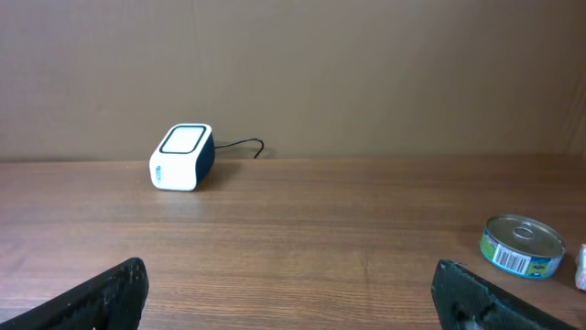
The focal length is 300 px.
**Teleop check — nudging the hand 0.082 m forward, would it still be short of the can?**
Yes.

**How far do the fingertips need to slide left or right to match up with the can? Use m.**
Right 0.259 m.

